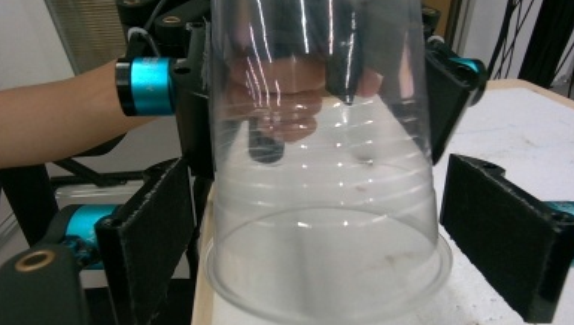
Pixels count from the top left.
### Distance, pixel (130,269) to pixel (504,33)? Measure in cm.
134.6

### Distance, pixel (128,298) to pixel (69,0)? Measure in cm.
239.2

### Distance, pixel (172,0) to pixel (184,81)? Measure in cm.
6.9

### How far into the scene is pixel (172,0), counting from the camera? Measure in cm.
11.8

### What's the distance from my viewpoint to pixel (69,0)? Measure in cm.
185.7

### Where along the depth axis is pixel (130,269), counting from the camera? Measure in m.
0.062

